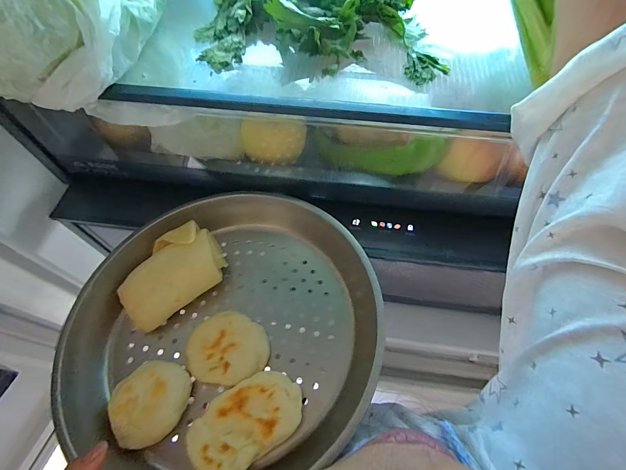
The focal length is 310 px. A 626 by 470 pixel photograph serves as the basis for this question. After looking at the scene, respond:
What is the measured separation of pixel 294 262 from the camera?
40.2 centimetres

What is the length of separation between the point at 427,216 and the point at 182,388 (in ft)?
1.181

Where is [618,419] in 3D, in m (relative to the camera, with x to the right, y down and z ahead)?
(0.141, 0.085, 0.145)

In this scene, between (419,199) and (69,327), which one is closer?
(69,327)

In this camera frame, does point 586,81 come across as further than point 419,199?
No

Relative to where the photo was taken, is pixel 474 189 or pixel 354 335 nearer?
pixel 354 335

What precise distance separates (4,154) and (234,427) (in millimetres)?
423

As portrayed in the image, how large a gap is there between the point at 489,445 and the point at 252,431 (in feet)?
0.656

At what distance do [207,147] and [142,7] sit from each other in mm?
154

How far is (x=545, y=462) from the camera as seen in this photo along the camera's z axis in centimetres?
15.4

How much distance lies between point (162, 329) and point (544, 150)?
41.1cm

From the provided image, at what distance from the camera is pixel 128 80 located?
1.062 ft

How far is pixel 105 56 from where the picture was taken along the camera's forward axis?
293mm

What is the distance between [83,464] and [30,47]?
1.099 feet

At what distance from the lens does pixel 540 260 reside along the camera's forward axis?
8.18 inches

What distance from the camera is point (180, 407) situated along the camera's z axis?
0.309m

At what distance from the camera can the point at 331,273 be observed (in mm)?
389

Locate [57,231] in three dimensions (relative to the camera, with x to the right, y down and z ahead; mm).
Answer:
(-379, -6, 467)

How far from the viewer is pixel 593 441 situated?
0.145 metres

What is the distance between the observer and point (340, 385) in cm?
31.8

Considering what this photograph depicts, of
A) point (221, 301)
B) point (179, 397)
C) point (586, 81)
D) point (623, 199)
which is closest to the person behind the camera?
point (623, 199)

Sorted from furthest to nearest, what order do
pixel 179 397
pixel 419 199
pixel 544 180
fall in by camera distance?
1. pixel 419 199
2. pixel 179 397
3. pixel 544 180

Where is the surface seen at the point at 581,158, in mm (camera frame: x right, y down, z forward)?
(184, -53, 216)
